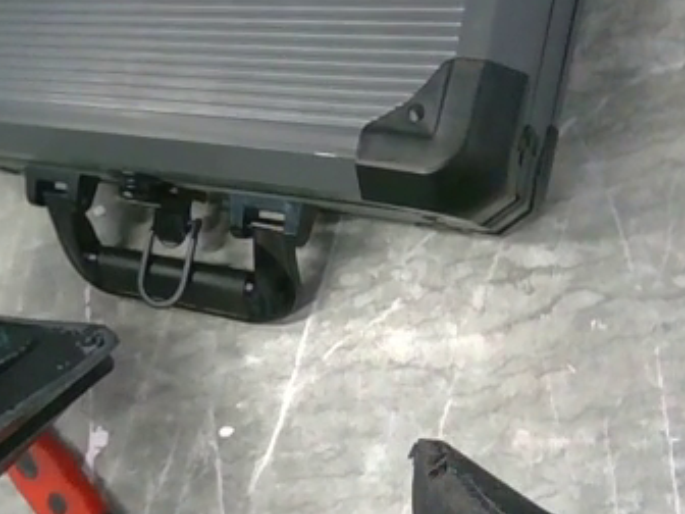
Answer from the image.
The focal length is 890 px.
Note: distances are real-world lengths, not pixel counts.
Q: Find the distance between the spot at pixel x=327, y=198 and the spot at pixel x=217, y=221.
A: 4.6 inches.
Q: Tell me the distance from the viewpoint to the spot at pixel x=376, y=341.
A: 16.3 inches.
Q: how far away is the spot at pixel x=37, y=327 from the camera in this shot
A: 15.1 inches.
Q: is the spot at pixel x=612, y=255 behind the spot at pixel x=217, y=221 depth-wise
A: No.
